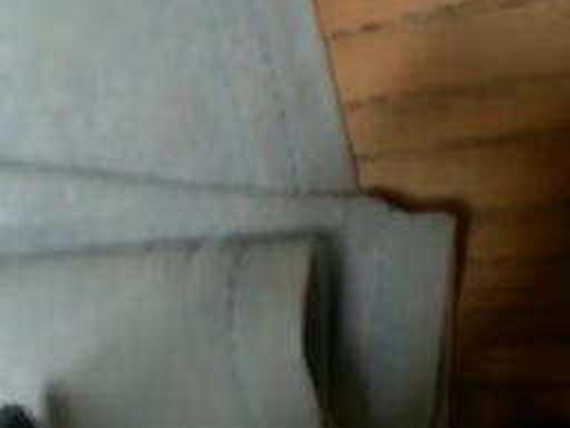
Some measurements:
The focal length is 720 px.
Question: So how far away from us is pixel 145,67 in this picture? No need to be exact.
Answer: In camera coordinates, pixel 145,67 has a depth of 11 cm.

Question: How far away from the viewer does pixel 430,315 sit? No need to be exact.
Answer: Pixel 430,315 appears at a camera distance of 10 cm.

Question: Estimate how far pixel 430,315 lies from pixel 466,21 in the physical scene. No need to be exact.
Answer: The straight-line distance between pixel 466,21 and pixel 430,315 is 4 cm.

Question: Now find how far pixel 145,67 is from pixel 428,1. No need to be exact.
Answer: From pixel 428,1 to pixel 145,67 it is 4 cm.

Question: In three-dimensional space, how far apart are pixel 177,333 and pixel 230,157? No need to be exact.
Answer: A straight line from pixel 177,333 to pixel 230,157 would be 3 cm long.

